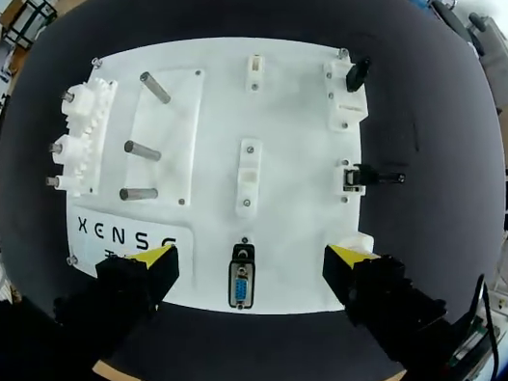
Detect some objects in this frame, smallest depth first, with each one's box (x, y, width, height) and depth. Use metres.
1. metal peg: [120, 188, 38, 13]; 0.105 m
2. metal peg: [124, 140, 37, 22]; 0.107 m
3. metal peg: [140, 71, 31, 33]; 0.112 m
4. white plastic bracket: [324, 60, 44, 72]; 0.142 m
5. white plastic bracket: [246, 54, 19, 39]; 0.152 m
6. white plastic bracket: [235, 139, 27, 79]; 0.156 m
7. white task board: [67, 38, 294, 276]; 0.158 m
8. white plastic bracket: [334, 159, 32, 44]; 0.158 m

